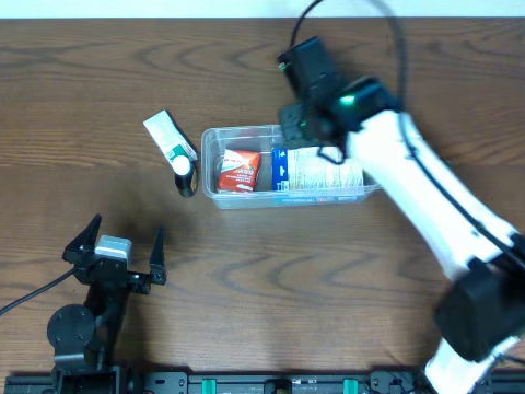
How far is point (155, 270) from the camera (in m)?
0.714
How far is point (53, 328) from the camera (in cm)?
59.2
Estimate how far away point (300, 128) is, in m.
0.713
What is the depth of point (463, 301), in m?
0.444
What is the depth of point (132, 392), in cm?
70.0
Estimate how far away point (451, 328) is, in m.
0.496
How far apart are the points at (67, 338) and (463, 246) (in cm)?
44.5
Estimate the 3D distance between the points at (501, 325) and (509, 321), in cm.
1.8
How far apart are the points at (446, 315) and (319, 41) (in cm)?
33.4
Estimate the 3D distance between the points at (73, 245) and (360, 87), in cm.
44.0
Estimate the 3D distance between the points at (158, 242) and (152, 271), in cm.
4.3
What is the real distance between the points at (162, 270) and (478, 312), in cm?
42.4
